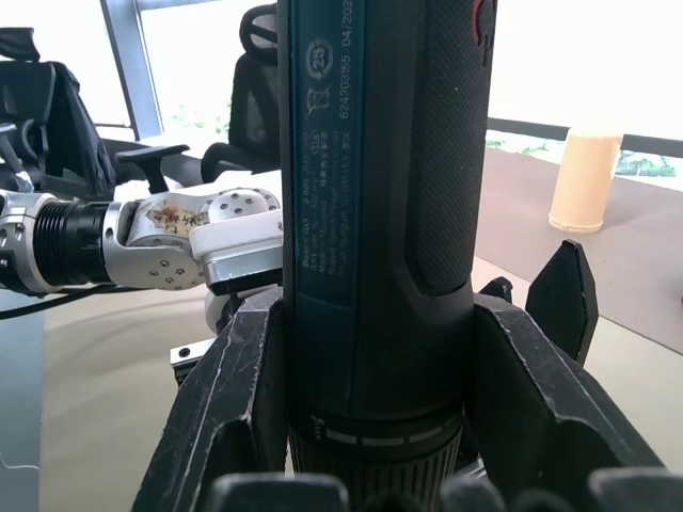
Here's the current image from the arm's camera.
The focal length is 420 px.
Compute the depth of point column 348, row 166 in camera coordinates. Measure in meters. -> 0.064
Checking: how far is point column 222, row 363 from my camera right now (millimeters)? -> 65
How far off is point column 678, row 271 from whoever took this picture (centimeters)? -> 40.4
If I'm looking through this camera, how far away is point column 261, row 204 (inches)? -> 10.5
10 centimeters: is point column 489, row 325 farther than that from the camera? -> Nope
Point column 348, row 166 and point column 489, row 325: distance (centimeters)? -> 3.9
